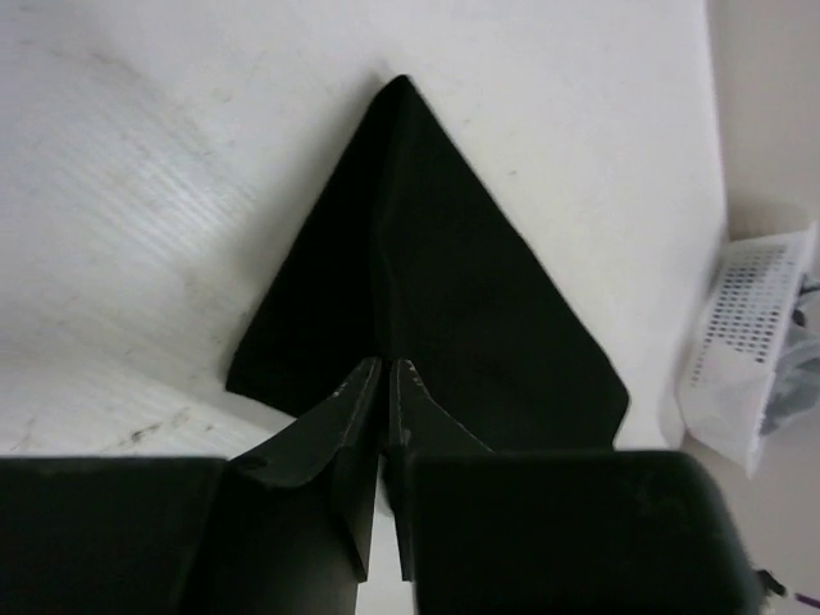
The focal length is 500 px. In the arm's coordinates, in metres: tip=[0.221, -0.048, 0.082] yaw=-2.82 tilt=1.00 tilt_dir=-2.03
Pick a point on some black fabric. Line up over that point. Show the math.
Black fabric: pixel (405, 265)
Spot straight below the gripper: (254, 328)
Gap right in the image ≈ 0.082 m
Gap up in the image ≈ 0.016 m
Image right, in the arm's axes = (cos(yaw), sin(yaw)) = (cos(-2.82), sin(-2.82)) = (-0.949, -0.316)
Image up, in the arm's axes = (-sin(yaw), cos(yaw)) = (0.316, -0.949)
Move = gap right * image right + gap up * image up = 0.082 * (-0.949, -0.316) + 0.016 * (0.316, -0.949) = (-0.073, -0.041) m
Target = tip + move = (0.221, -0.048) + (-0.073, -0.041) = (0.148, -0.089) m
Distance to move = sqrt((-0.073)^2 + (-0.041)^2) = 0.084 m
Already lined up (within 0.02 m)? 0.084 >= 0.02, so no
